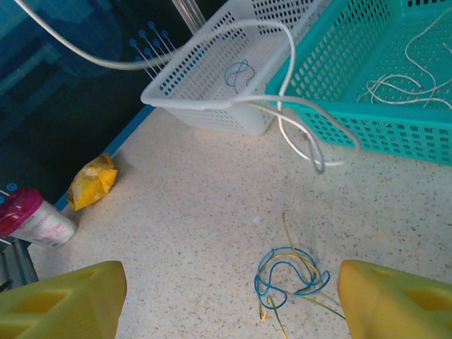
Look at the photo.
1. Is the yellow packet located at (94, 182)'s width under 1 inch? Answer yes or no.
No.
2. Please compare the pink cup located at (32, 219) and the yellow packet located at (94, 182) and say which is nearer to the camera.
The pink cup.
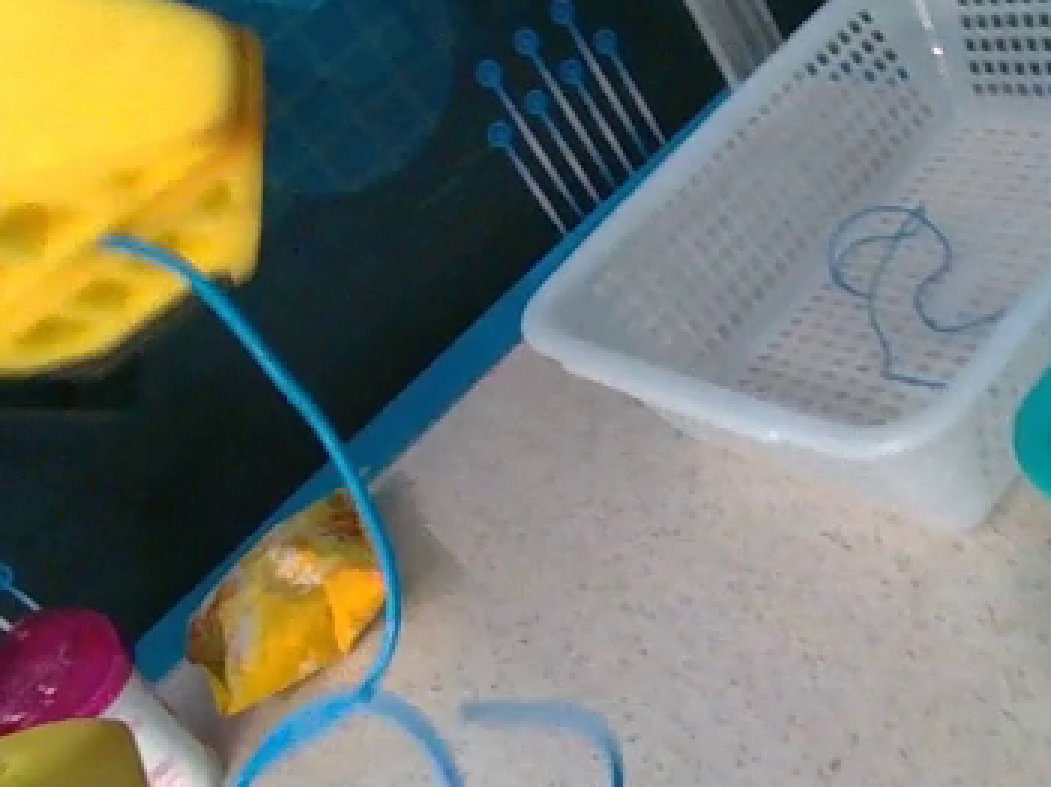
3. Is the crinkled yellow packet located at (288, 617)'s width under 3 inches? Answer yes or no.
No.
